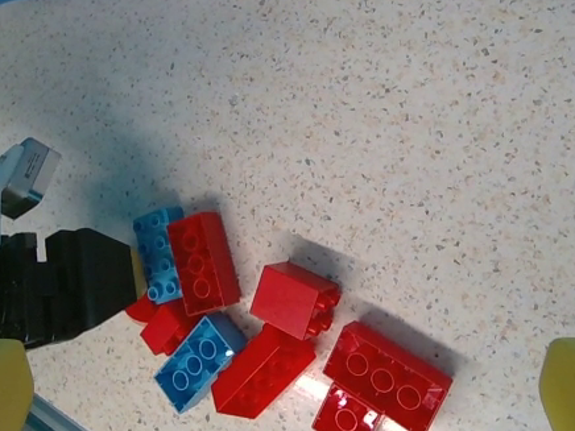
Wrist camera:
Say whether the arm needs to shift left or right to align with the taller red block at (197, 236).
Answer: Left
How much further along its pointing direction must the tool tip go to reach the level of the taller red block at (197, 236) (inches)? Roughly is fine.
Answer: About 9 inches
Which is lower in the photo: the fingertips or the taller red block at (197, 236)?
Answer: The fingertips
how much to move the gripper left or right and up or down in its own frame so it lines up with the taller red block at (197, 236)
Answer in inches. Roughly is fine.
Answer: Left 2 inches and down 5 inches
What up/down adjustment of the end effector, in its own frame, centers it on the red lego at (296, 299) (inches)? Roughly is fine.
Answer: Down 5 inches
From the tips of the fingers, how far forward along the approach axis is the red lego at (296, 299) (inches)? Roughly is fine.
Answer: About 7 inches
